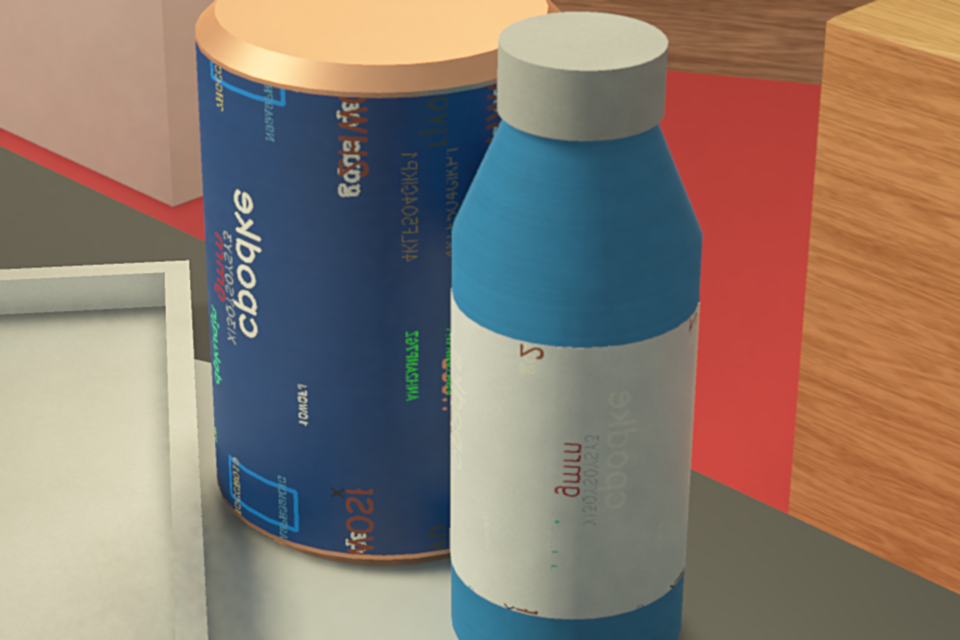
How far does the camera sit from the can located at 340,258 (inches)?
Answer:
17.9 inches
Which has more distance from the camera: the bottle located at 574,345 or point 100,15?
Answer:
point 100,15
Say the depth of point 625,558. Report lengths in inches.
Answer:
17.4 inches
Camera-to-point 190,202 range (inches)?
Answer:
108.8 inches
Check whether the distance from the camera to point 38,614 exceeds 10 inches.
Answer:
yes
